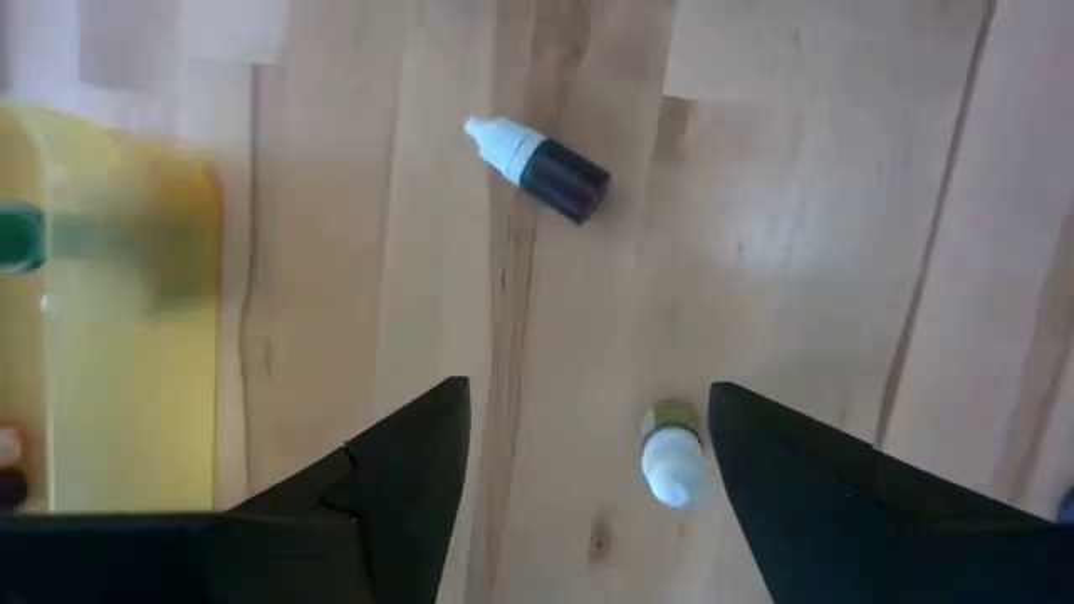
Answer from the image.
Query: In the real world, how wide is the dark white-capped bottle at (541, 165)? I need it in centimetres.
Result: 1.8 centimetres
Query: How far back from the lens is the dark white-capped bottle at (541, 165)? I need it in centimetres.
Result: 16.5 centimetres
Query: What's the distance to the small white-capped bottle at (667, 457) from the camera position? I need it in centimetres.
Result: 15.1 centimetres
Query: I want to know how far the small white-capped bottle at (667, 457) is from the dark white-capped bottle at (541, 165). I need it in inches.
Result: 3.6 inches
